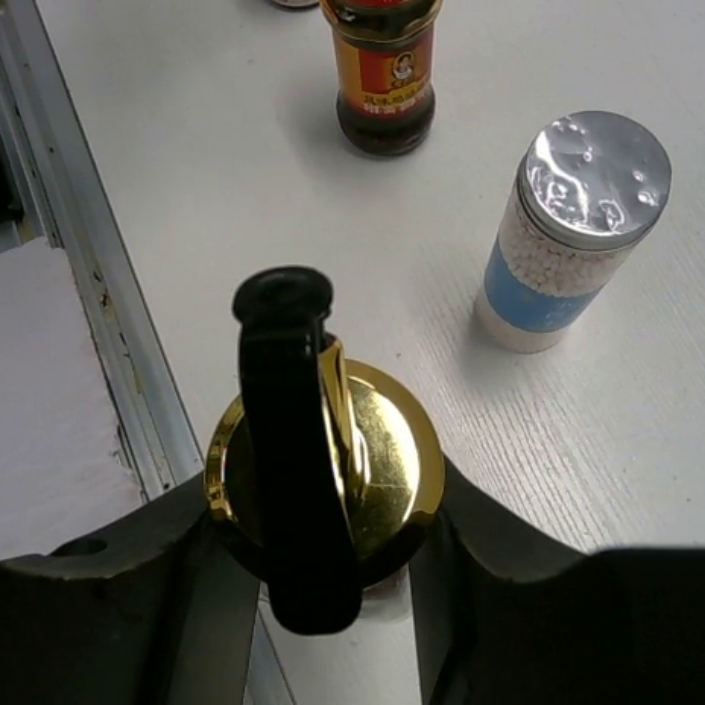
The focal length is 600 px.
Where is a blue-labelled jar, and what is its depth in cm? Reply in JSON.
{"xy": [593, 183], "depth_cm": 22.9}
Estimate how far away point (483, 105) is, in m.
0.414
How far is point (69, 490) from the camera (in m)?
0.356
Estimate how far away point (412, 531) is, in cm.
9.4
